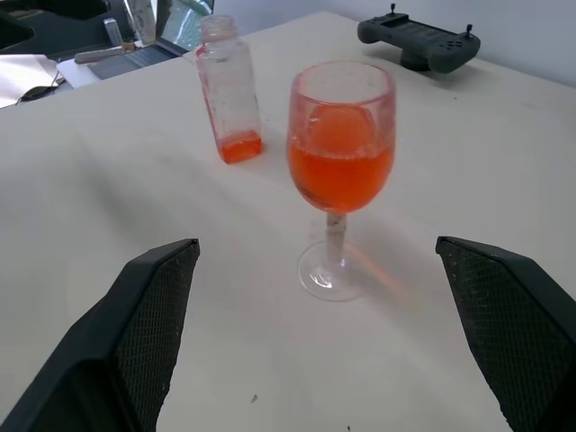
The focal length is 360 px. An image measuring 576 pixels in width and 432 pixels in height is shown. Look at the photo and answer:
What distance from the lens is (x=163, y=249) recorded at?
0.090 metres

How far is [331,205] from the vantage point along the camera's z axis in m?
0.239

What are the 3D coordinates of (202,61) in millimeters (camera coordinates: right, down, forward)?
(-87, -162, 370)

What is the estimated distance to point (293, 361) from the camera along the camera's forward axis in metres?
0.256

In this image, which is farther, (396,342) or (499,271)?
(396,342)

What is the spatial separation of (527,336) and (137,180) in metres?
0.434

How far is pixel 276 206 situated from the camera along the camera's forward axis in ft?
1.250

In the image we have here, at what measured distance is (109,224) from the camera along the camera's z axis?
1.232ft

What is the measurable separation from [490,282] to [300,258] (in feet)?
0.822

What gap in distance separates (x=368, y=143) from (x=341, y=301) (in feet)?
0.467

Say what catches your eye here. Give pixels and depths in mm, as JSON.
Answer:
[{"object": "orange drink", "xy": [340, 170], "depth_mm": 210}]

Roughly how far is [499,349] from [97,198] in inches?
16.91

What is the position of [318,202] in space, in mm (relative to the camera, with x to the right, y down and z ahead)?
(23, -9, 243)

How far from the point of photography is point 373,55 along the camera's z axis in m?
0.656

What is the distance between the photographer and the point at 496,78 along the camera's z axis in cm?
56.0

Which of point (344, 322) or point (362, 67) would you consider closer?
point (362, 67)

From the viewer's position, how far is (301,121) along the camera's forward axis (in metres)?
0.204

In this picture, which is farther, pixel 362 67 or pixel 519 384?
pixel 362 67
